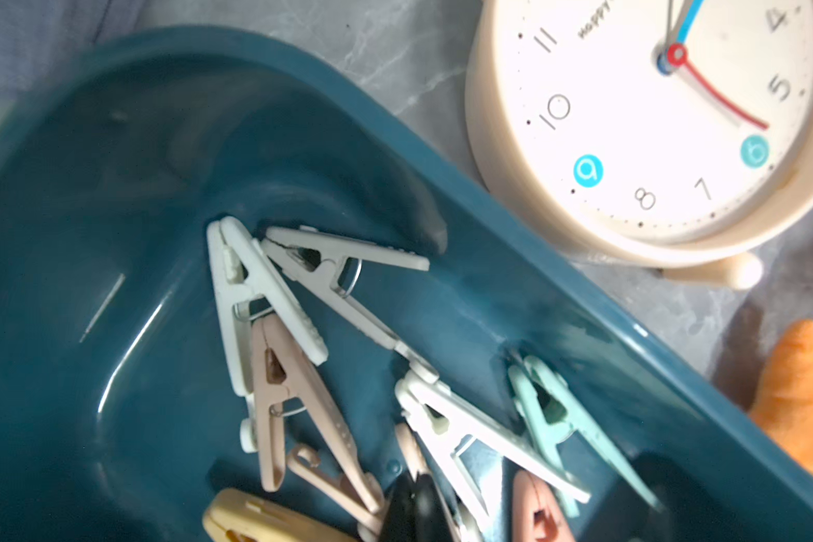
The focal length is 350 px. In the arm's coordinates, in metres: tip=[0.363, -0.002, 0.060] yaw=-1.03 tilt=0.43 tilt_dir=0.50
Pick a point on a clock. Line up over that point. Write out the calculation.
Clock: at (668, 115)
Going straight down, the gripper lands at: (406, 445)
Error right in the image ≈ 0.082 m
Error up in the image ≈ 0.103 m
Image right, in the arm's axes = (cos(yaw), sin(yaw)) = (cos(-1.03), sin(-1.03)) = (0.515, -0.857)
Image up, in the arm's axes = (-sin(yaw), cos(yaw)) = (0.857, 0.515)
Move = error right * image right + error up * image up = 0.082 * (0.515, -0.857) + 0.103 * (0.857, 0.515) = (0.131, -0.017) m
New position = tip + move = (0.363, -0.002) + (0.131, -0.017) = (0.494, -0.019) m
Length of the move = sqrt(0.131^2 + (-0.017)^2) = 0.132 m
Already lined up (within 0.02 m)? 0.132 >= 0.02, so no
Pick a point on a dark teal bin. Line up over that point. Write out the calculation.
Dark teal bin: at (66, 453)
Going straight down, the gripper lands at: (406, 445)
Error right in the image ≈ -0.109 m
Error up in the image ≈ 0.003 m
Image right, in the arm's axes = (cos(yaw), sin(yaw)) = (cos(-1.03), sin(-1.03)) = (0.515, -0.857)
Image up, in the arm's axes = (-sin(yaw), cos(yaw)) = (0.857, 0.515)
Move = error right * image right + error up * image up = -0.109 * (0.515, -0.857) + 0.003 * (0.857, 0.515) = (-0.054, 0.095) m
New position = tip + move = (0.363, -0.002) + (-0.054, 0.095) = (0.309, 0.093) m
Length of the move = sqrt((-0.054)^2 + 0.095^2) = 0.109 m
Already lined up (within 0.02 m)? 0.109 >= 0.02, so no
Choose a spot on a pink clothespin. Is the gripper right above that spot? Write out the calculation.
Pink clothespin: at (543, 541)
Going straight down, the gripper lands at: (406, 445)
Error right in the image ≈ 0.050 m
Error up in the image ≈ -0.035 m
Image right, in the arm's axes = (cos(yaw), sin(yaw)) = (cos(-1.03), sin(-1.03)) = (0.515, -0.857)
Image up, in the arm's axes = (-sin(yaw), cos(yaw)) = (0.857, 0.515)
Move = error right * image right + error up * image up = 0.050 * (0.515, -0.857) + (-0.035) * (0.857, 0.515) = (-0.004, -0.061) m
New position = tip + move = (0.363, -0.002) + (-0.004, -0.061) = (0.359, -0.063) m
Length of the move = sqrt((-0.004)^2 + (-0.061)^2) = 0.061 m
Lined up (within 0.02 m)? 0.061 >= 0.02, so no
